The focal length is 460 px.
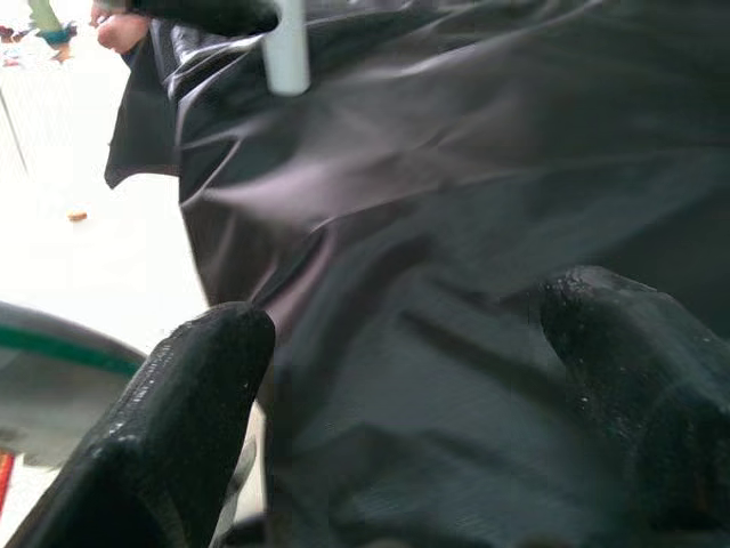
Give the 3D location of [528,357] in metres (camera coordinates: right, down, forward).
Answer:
(0.035, 0.020, 0.098)

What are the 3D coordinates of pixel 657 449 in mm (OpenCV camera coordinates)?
(41, 26, 64)

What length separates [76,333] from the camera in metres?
0.303

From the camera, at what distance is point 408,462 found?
0.093 m

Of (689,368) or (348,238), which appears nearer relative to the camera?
(689,368)

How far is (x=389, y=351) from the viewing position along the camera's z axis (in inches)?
4.36

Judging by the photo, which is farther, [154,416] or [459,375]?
[459,375]

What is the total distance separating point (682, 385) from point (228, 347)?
0.070m

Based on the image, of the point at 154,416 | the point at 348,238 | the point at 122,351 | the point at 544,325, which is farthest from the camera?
the point at 122,351

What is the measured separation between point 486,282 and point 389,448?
0.158ft

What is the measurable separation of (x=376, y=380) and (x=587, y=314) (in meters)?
0.048

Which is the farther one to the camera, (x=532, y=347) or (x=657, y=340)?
(x=532, y=347)

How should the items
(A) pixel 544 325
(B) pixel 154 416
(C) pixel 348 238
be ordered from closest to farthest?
(B) pixel 154 416 → (A) pixel 544 325 → (C) pixel 348 238

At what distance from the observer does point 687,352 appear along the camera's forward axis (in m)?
0.065

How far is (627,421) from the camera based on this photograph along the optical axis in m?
0.068

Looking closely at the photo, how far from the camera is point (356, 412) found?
0.335ft

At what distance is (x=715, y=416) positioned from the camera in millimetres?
56

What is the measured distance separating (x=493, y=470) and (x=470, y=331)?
3.2 cm

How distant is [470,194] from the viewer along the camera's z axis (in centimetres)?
13.4

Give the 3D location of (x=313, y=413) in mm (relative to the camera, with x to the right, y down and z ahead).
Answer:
(-11, 34, 105)

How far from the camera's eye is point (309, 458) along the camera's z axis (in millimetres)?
99

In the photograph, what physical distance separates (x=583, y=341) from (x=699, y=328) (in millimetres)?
17
